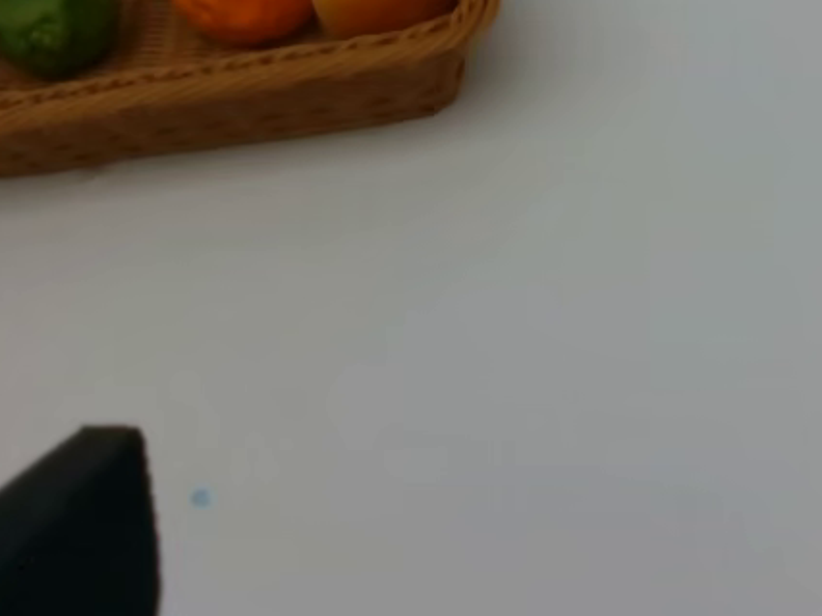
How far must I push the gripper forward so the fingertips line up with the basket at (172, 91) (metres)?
0.37 m.

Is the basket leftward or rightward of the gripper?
Left.

